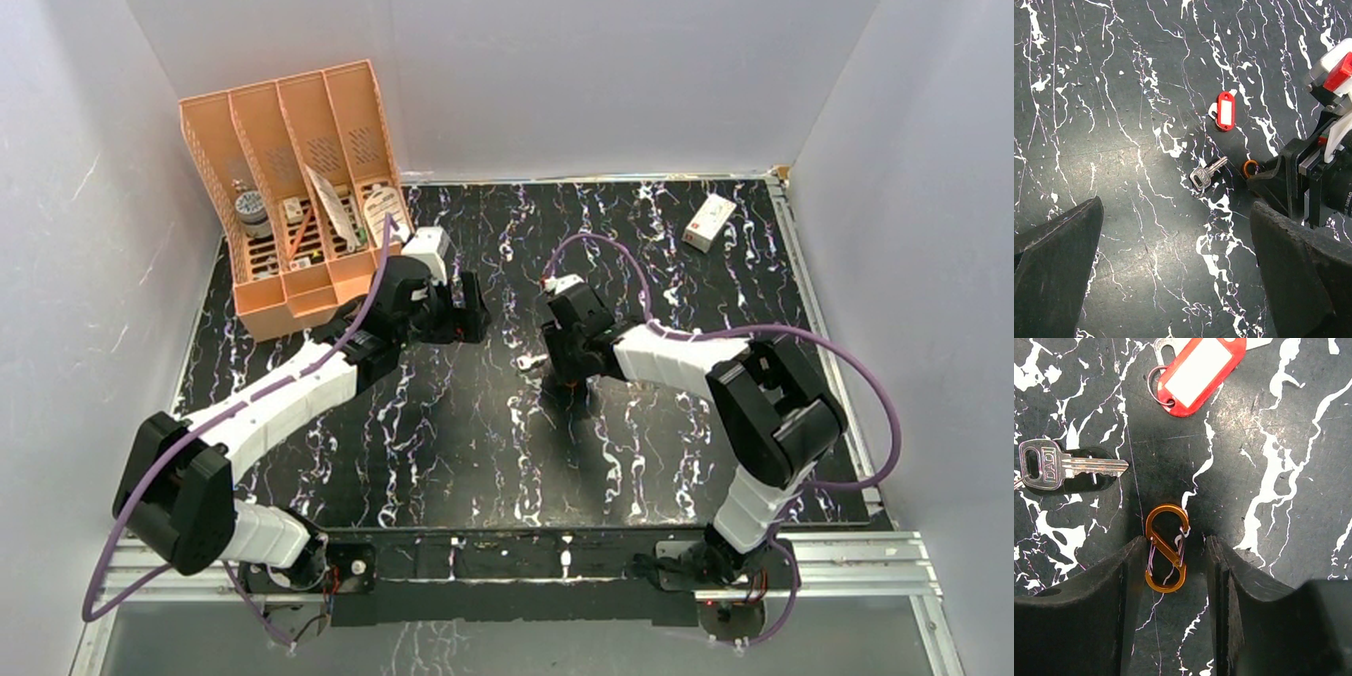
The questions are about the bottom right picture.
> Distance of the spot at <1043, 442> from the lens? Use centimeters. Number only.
13.5
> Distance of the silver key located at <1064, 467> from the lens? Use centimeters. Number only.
13.7
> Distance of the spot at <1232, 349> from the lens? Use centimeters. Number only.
12.1
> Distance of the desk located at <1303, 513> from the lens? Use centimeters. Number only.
14.7
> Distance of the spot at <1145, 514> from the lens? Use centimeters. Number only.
14.8
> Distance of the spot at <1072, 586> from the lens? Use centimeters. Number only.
7.7
